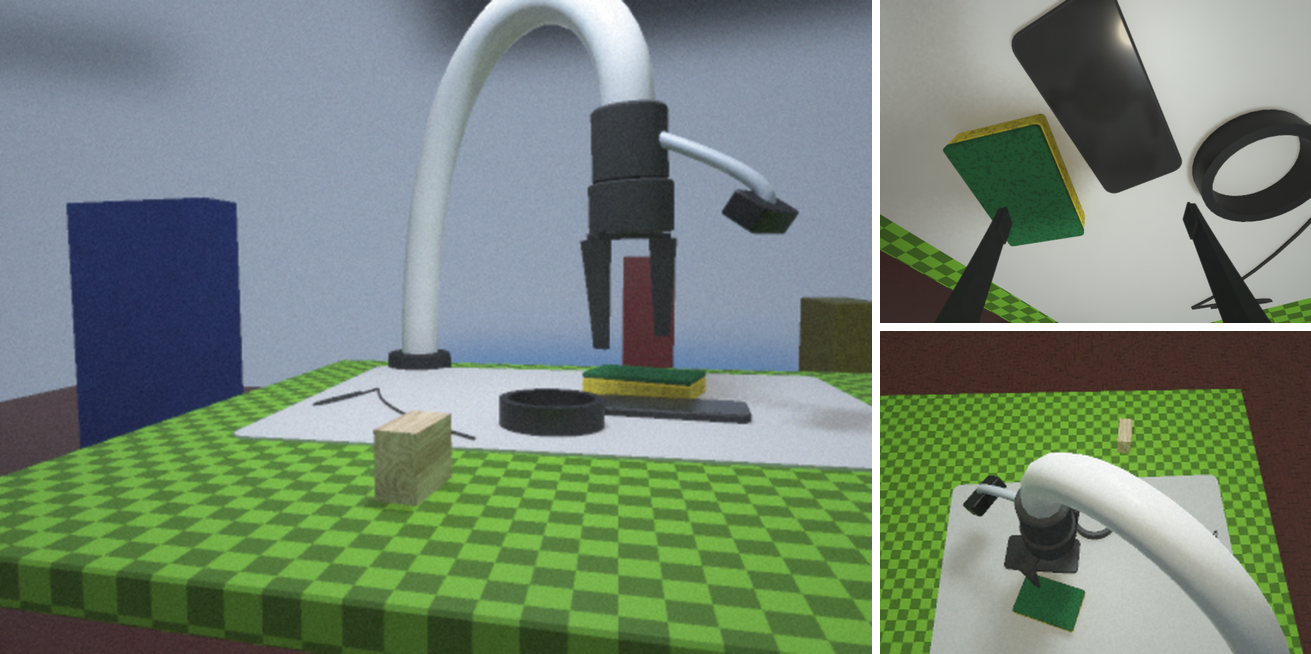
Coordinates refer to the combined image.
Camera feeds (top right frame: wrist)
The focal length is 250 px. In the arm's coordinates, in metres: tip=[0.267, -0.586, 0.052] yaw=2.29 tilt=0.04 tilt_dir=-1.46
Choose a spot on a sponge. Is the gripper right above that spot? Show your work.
Sponge: at (1020, 178)
Going straight down, the gripper lands at: (1097, 162)
Offset right in the image ≈ -0.059 m
Offset up in the image ≈ -0.004 m
Image right, in the arm's axes = (cos(yaw), sin(yaw)) = (cos(2.29), sin(2.29)) = (-0.659, 0.752)
Image up, in the arm's axes = (-sin(yaw), cos(yaw)) = (-0.752, -0.659)
Move = offset right × image right + offset up × image up = -0.059 × (-0.659, 0.752) + (-0.004) × (-0.752, -0.659) = (0.042, -0.042) m
Goal = tip + move = (0.267, -0.586) + (0.042, -0.042) = (0.309, -0.628) m
Distance to move = √(0.042² + (-0.042)²) = 0.059 m
Lined up (within 0.02 m)? 0.059 ≥ 0.02, so no
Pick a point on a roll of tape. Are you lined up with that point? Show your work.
Roll of tape: at (1236, 139)
Going straight down, the gripper lands at: (1097, 162)
Offset right in the image ≈ 0.095 m
Offset up in the image ≈ 0.028 m
Image right, in the arm's axes = (cos(yaw), sin(yaw)) = (cos(2.29), sin(2.29)) = (-0.659, 0.752)
Image up, in the arm's axes = (-sin(yaw), cos(yaw)) = (-0.752, -0.659)
Move = offset right × image right + offset up × image up = 0.095 × (-0.659, 0.752) + 0.028 × (-0.752, -0.659) = (-0.084, 0.053) m
Goal = tip + move = (0.267, -0.586) + (-0.084, 0.053) = (0.183, -0.533) m
Distance to move = √((-0.084)² + 0.053²) = 0.099 m
Lined up (within 0.02 m)? 0.099 ≥ 0.02, so no
